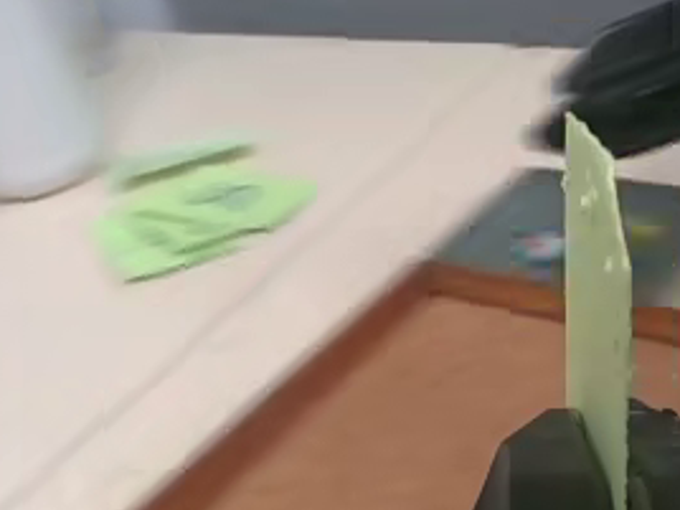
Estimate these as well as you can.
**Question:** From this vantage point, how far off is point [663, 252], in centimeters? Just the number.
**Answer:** 36.4

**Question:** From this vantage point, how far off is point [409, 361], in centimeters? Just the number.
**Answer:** 32.6

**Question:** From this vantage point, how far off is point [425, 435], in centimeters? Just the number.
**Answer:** 29.0

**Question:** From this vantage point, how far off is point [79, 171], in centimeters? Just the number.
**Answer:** 55.1

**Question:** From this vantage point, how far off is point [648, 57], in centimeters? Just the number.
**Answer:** 28.8

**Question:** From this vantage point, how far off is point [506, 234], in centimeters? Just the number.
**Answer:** 40.3

